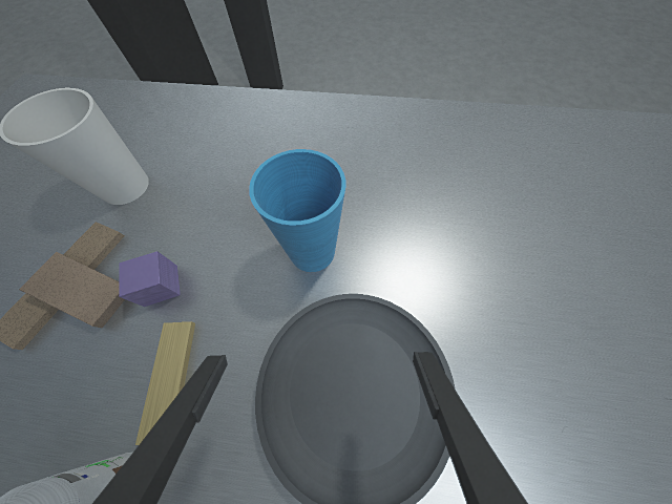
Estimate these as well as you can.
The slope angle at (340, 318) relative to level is 23°.
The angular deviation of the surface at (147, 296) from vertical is 0°.
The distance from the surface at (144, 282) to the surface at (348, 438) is 8.5 inches.
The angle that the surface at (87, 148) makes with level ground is 83°.
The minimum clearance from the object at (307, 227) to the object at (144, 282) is 4.3 inches.
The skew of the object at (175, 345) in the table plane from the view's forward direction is 1°.
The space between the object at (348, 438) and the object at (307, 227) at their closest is 1.3 inches.
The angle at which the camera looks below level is 63°.
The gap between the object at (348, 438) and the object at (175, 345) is 2.7 inches.
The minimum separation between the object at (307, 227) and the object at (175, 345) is 4.2 inches.
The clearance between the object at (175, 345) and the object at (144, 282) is 1.0 inches.
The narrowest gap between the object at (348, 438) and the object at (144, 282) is 4.4 inches.
